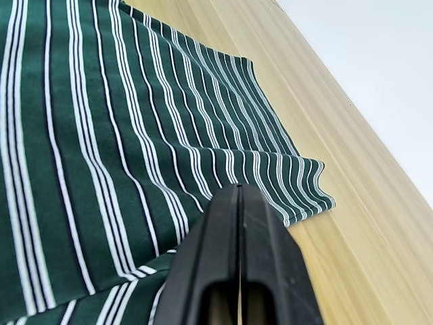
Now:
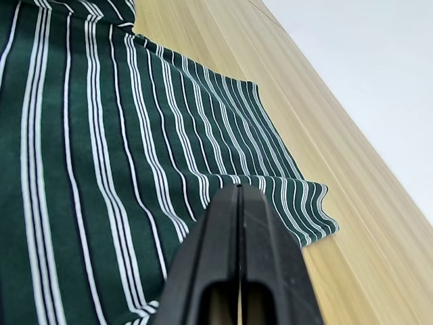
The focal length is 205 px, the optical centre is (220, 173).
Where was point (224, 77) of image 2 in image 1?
[216, 52]
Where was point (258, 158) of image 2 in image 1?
[252, 134]
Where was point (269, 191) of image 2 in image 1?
[264, 167]
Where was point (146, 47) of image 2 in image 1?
[132, 16]
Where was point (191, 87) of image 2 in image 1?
[180, 60]
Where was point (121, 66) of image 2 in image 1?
[105, 36]
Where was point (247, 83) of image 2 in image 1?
[242, 59]
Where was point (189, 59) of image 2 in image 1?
[178, 32]
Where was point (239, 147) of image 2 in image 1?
[233, 123]
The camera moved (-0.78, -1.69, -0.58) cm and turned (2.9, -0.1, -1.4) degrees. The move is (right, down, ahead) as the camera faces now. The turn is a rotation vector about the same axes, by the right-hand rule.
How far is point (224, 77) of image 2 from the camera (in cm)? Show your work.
In image 1: (216, 52)
Lens distortion: small
Without the rotation = (216, 52) rotated by (-2.9, 0.1, 1.4) degrees = (219, 66)
Parallax in y = 66 - 77 = -11 px
Pixels from centre = 66 - 173 = -107 px
Depth = (focal length · move down - pixels from centre · move ahead) / parallax = (205 · (-1.69) - (-107) · (-0.58)) / (-11) = (-346.45 - 62.06) / (-11) = -408.51 / (-11) = 37.1 cm
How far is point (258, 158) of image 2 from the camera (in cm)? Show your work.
In image 1: (252, 134)
Lens distortion: small
Without the rotation = (252, 134) rotated by (-2.9, 0.1, 1.4) degrees = (253, 145)
Parallax in y = 145 - 158 = -13 px
Pixels from centre = 145 - 173 = -28 px
Depth = (focal length · move down - pixels from centre · move ahead) / parallax = (205 · (-1.69) - (-28) · (-0.58)) / (-13) = (-346.45 - 16.24) / (-13) = -362.69 / (-13) = 27.9 cm
